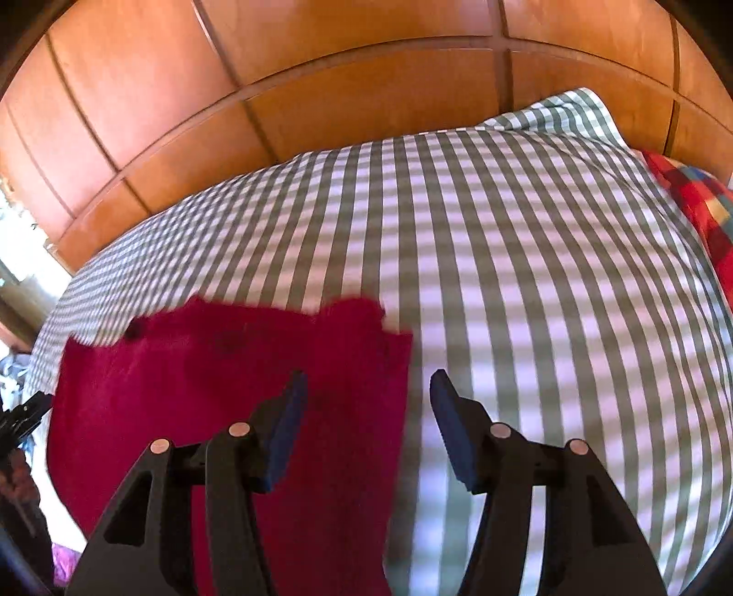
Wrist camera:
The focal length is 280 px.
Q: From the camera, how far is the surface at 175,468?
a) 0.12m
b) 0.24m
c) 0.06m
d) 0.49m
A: c
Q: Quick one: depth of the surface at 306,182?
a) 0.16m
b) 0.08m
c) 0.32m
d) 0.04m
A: c
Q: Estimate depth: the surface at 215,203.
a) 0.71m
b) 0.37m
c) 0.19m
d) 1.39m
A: b
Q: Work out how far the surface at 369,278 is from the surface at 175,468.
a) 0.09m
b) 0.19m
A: b
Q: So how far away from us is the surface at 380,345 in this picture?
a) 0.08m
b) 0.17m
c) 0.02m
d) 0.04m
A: b
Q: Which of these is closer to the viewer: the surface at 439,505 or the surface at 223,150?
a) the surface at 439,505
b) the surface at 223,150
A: a
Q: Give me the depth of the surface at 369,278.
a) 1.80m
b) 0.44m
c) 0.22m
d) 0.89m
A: c
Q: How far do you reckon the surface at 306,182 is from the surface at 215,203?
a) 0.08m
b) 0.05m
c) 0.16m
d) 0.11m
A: c
